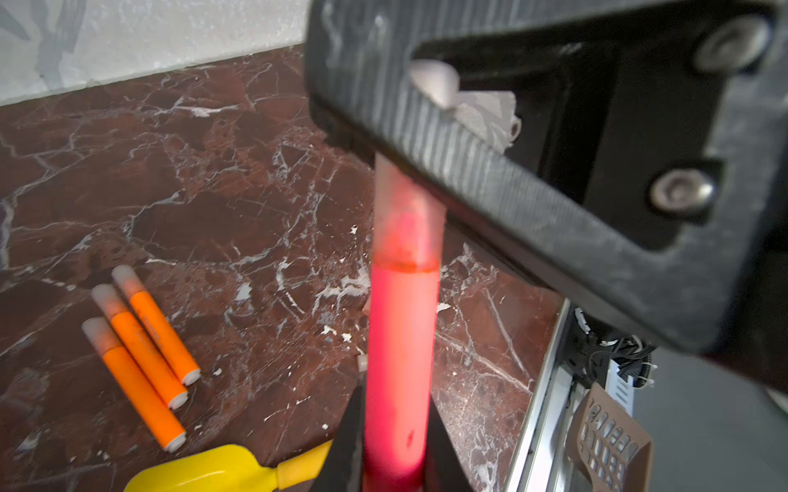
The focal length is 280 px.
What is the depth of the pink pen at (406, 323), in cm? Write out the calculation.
True span ≈ 1.5 cm
Opposite edges: (370, 322), (435, 324)
Span in the image = √((435 − 370)² + (324 − 322)²) = 65 px
Depth = focal length × true span ÷ span in the image = 280 × 1.5 ÷ 65 = 6.5 cm
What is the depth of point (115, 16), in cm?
39.1
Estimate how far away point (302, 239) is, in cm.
36.4
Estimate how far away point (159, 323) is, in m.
0.259
